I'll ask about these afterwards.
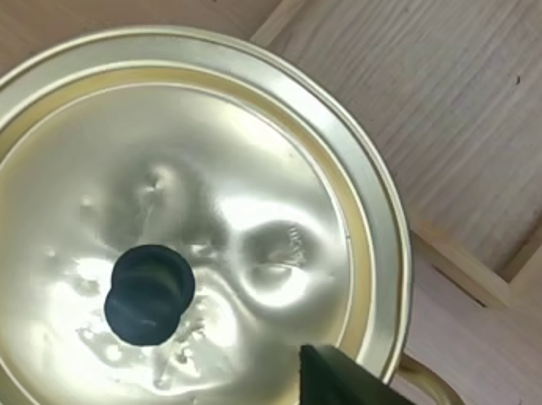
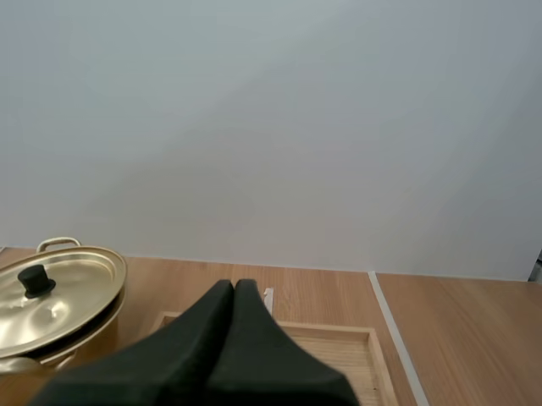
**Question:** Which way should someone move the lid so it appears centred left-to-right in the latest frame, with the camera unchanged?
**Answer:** right

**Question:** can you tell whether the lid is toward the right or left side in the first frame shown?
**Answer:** left

